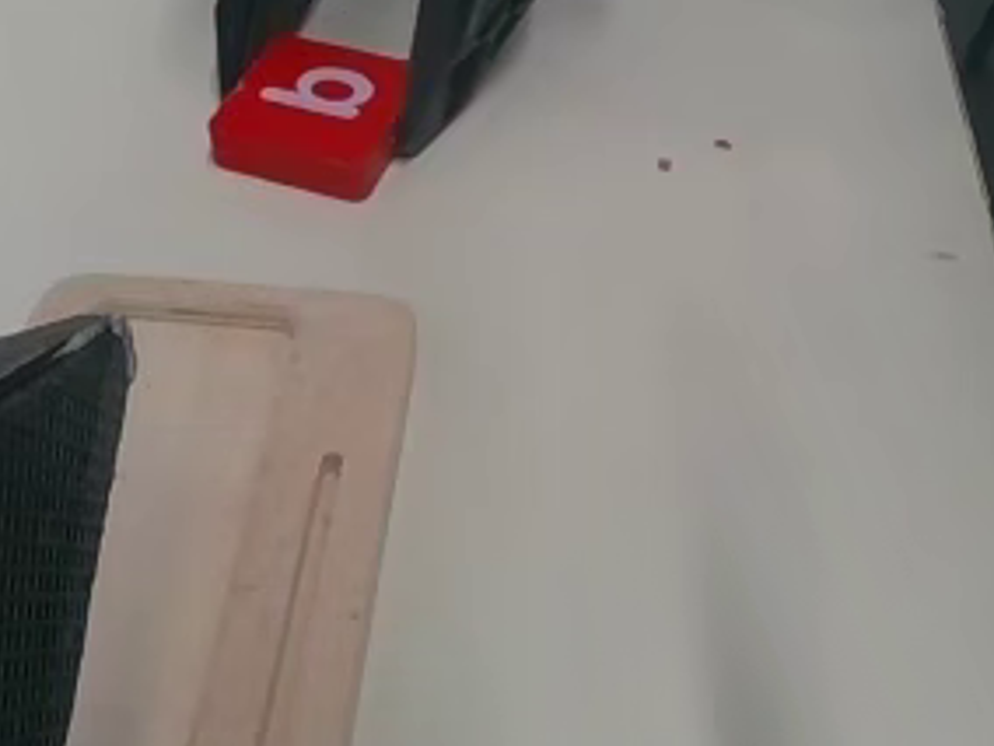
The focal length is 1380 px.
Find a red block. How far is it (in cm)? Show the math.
Pixel: (316, 106)
Endpoints: (228, 96), (395, 135)
Apparent size = sqrt((395 - 228)**2 + (135 - 96)**2) = 171 px
True size ~ 3.2 cm
Depth = focal length * true size / apparent size = 1380 * 3.2 / 171 = 25.8 cm
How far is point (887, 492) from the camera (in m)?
0.197
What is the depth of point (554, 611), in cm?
18.2
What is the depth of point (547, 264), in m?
0.229
